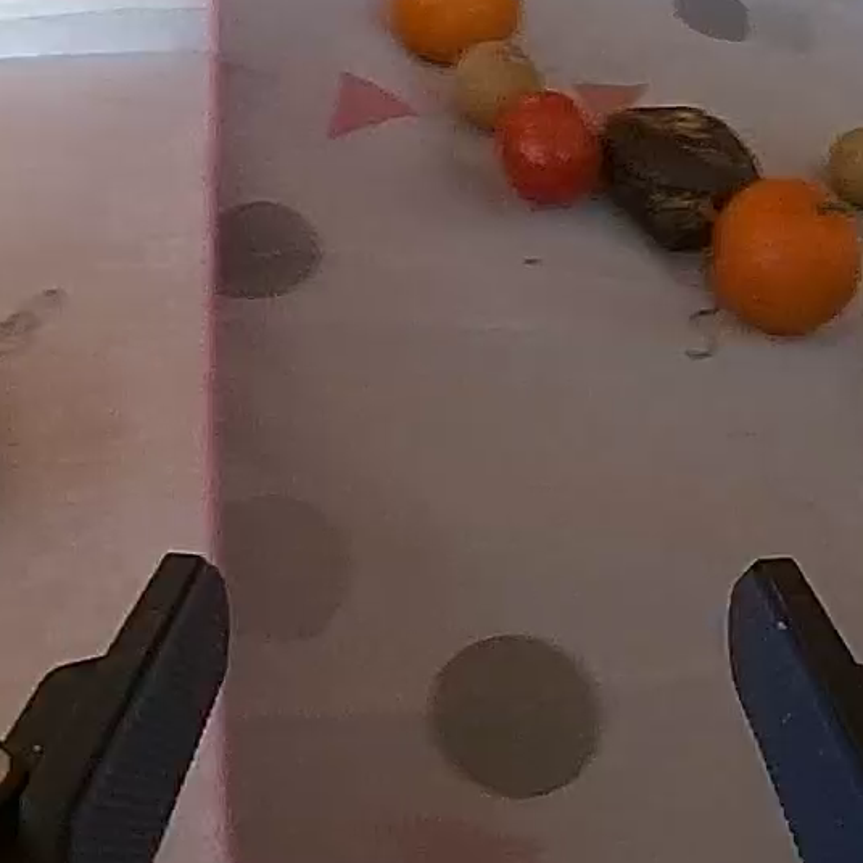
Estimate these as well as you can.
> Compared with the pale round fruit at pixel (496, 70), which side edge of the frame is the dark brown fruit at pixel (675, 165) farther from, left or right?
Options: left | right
left
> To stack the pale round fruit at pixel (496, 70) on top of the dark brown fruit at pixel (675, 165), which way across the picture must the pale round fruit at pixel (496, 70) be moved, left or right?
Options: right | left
right
